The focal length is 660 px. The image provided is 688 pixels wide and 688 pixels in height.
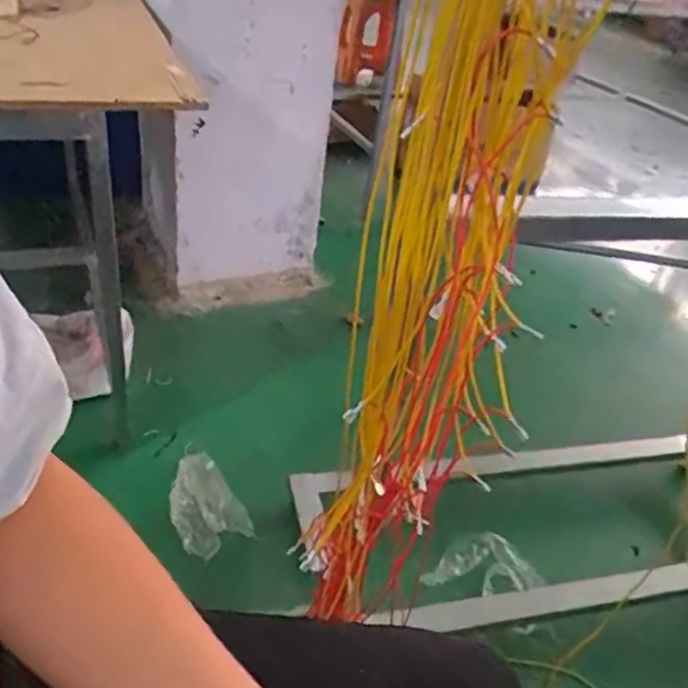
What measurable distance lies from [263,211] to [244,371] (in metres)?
0.415

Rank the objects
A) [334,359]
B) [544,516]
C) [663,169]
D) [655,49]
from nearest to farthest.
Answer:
[544,516]
[334,359]
[655,49]
[663,169]

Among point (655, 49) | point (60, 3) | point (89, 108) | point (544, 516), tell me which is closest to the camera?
point (89, 108)

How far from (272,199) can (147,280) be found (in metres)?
0.376

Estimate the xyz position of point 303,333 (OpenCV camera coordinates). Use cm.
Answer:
(-9.5, -2.5, 156.8)

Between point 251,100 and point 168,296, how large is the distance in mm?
513

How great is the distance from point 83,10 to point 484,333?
1.161m

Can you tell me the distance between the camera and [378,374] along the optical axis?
532 mm

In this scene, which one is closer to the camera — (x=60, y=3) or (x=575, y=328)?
(x=60, y=3)

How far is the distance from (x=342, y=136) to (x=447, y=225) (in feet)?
5.737

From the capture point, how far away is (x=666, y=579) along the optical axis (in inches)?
44.25

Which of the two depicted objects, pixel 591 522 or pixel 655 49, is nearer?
pixel 591 522

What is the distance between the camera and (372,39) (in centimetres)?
259.2

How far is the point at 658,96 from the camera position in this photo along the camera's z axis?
2150mm

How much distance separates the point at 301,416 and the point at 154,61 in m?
0.784

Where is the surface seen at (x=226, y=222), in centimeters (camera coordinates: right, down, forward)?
(-30.4, -31.3, 171.9)

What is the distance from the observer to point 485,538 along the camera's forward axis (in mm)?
1169

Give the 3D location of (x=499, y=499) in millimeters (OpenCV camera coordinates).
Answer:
(318, 318, 1357)

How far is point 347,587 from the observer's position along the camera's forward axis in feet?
2.276

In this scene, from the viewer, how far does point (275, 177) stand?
162.0cm

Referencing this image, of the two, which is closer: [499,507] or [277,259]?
[499,507]

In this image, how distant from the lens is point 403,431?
0.570 m

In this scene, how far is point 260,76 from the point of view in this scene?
145.1 centimetres
